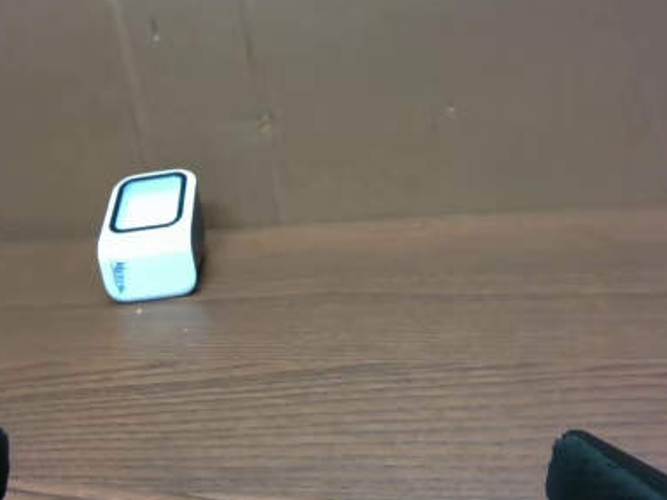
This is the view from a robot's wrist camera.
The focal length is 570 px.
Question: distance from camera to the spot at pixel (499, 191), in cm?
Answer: 60.1 centimeters.

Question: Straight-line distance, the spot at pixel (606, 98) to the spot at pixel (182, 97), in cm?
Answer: 41.8 centimeters.

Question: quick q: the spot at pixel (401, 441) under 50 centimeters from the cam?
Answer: Yes.

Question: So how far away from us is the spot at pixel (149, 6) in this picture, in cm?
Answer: 56.1 centimeters.

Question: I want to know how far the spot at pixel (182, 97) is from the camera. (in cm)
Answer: 60.0 centimeters.

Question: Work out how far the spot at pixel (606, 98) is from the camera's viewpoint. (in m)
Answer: 0.547 meters.

